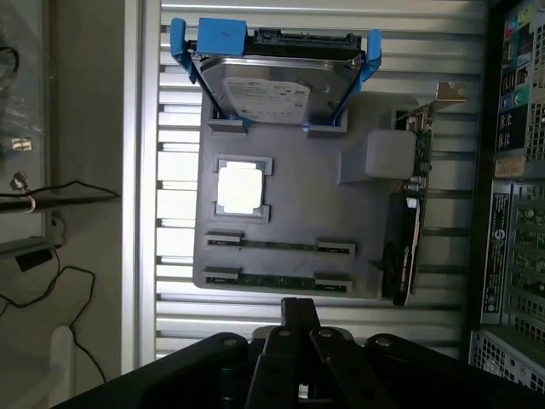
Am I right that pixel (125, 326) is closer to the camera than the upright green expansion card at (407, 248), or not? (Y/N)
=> N.
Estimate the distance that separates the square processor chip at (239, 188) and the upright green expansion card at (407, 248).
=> approx 16 centimeters
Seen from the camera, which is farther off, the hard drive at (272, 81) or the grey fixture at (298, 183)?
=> The grey fixture.
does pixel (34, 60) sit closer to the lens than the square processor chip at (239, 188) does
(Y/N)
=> N.
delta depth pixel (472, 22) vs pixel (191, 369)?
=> Pixel (472, 22) is 24 centimeters farther back.
